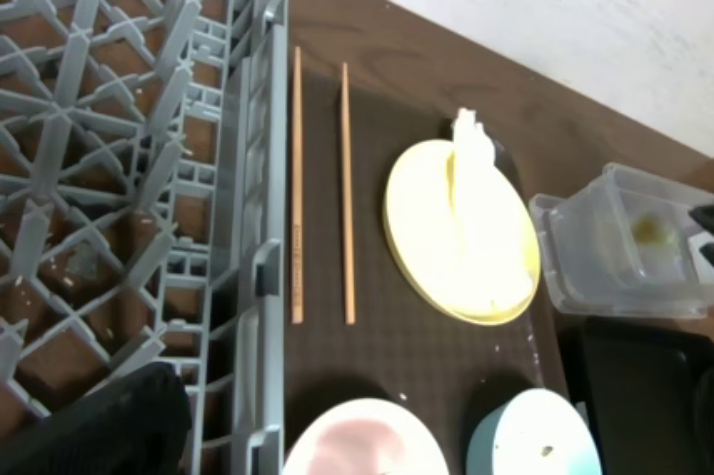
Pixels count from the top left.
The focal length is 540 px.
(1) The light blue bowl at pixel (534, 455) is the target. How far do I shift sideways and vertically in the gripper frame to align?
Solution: Move the gripper 8.3cm right and 32.1cm down.
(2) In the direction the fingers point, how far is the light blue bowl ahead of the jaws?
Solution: 24.3cm.
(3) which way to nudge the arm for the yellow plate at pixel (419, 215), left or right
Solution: Left for the yellow plate.
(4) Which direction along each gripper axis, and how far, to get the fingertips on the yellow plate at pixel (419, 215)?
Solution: The gripper should go 1.5cm left, 15.7cm down and 36.5cm forward.
